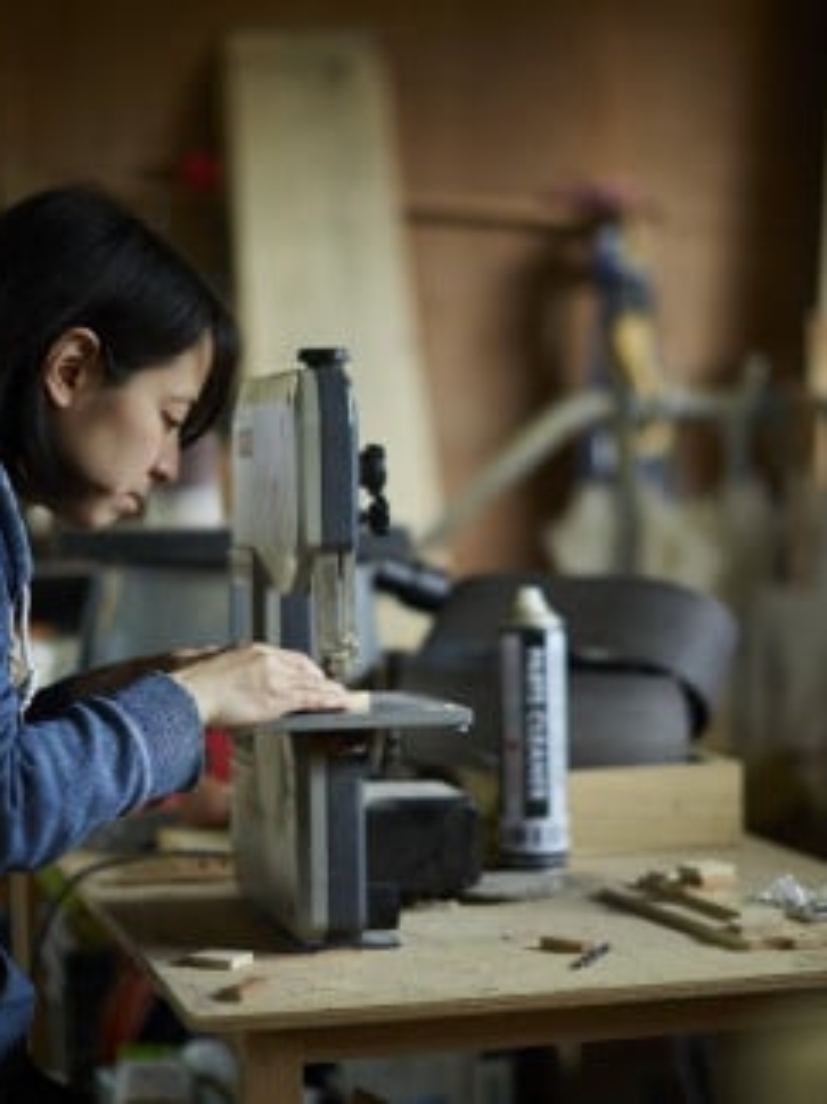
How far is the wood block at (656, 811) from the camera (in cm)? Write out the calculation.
Endpoints: (570, 812), (744, 797)
Physical size ≈ 20.9 cm
Size in pixels = √((744 - 570)² + (812 - 797)²) = 175 px
Focal length ≈ 2460 px
Distance from the camera = focal length · physical size / size in pixels = 2460 · 20.9 / 175 = 293.8 cm
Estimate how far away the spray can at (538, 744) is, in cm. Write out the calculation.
Endpoints: (533, 584), (533, 869)
Physical size ≈ 32.0 cm
Size in pixels = 869 - 584 = 285 px
Distance from the camera = focal length · physical size / size in pixels = 2460 · 32.0 / 285 = 276.2 cm
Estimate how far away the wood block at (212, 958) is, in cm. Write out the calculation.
Endpoints: (181, 957), (254, 961)
Physical size ≈ 6.9 cm
Size in pixels = √((254 - 181)² + (961 - 957)²) = 73 px
Distance from the camera = focal length · physical size / size in pixels = 2460 · 6.9 / 73 = 232.5 cm
